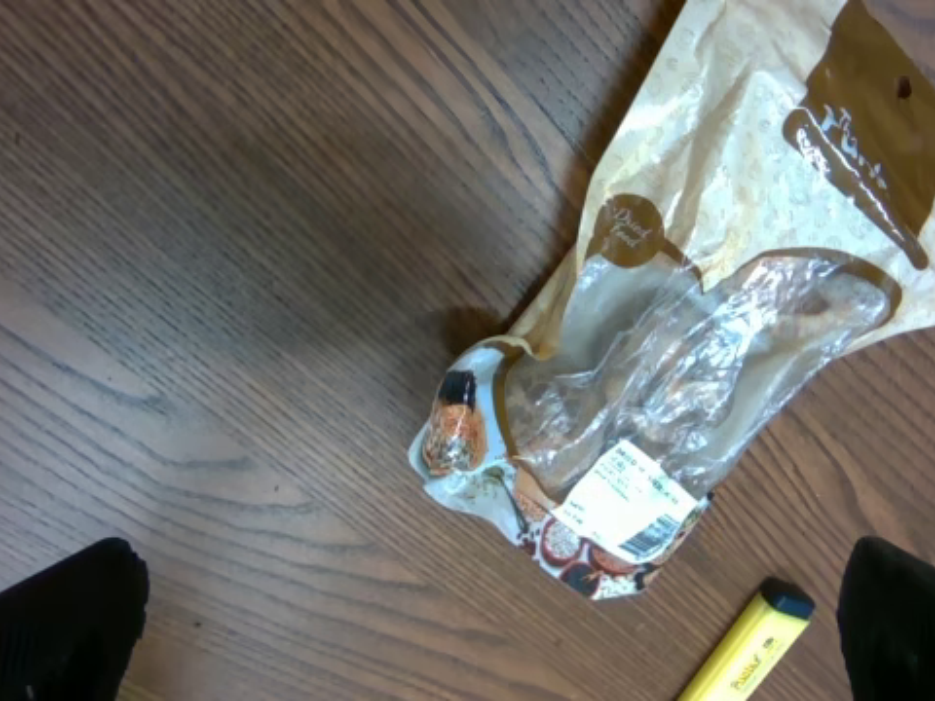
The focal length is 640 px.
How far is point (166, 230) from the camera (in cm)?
20.5
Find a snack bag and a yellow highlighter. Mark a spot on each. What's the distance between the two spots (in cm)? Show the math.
Snack bag: pixel (799, 217), depth ≈ 19.2 cm
Yellow highlighter: pixel (770, 626), depth ≈ 28.0 cm
Gap in the image plane ≈ 16.7 cm
Depth gap = 28.0 - 19.2 = 8.8 cm
Distance = sqrt(gap in the image plane^2 + depth gap^2) = sqrt(16.7^2 + 8.8^2) = 18.9 cm
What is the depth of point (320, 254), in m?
0.213
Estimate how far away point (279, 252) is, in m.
0.211
